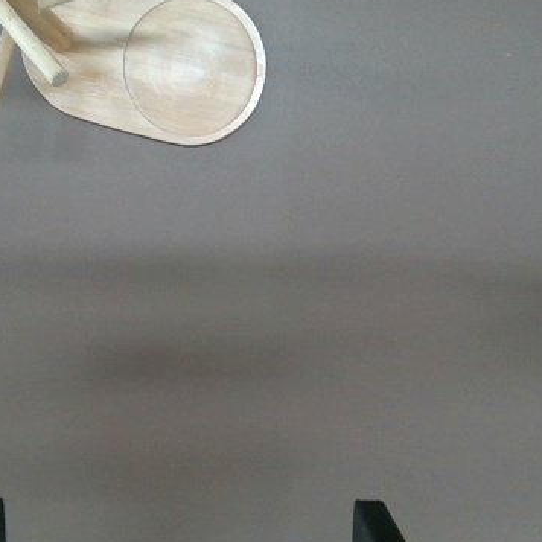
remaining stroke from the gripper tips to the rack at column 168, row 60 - 15.0 inches
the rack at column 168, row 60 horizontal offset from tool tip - left by 1.4 inches
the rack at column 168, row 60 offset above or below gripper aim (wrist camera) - up by 9.1 inches
